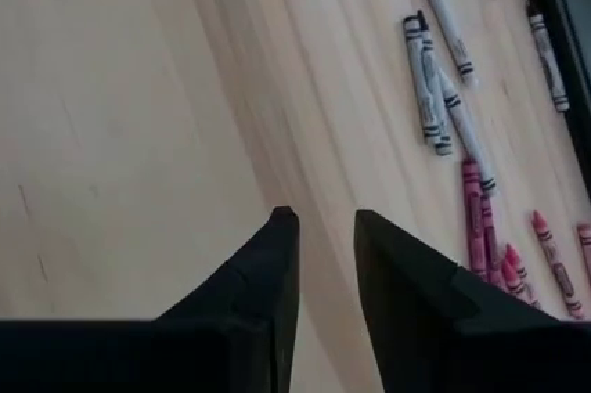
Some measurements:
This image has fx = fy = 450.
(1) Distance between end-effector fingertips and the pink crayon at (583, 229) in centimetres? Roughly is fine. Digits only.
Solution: 33
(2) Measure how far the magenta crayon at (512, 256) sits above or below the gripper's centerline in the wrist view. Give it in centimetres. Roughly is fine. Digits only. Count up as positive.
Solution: -12
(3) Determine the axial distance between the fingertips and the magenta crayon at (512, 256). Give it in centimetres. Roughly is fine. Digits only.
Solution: 16
